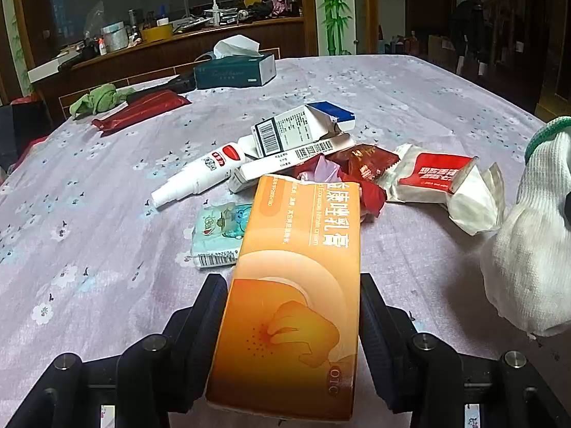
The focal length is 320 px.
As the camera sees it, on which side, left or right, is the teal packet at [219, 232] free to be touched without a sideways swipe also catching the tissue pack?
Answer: left
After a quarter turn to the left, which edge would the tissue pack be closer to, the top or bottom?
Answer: top
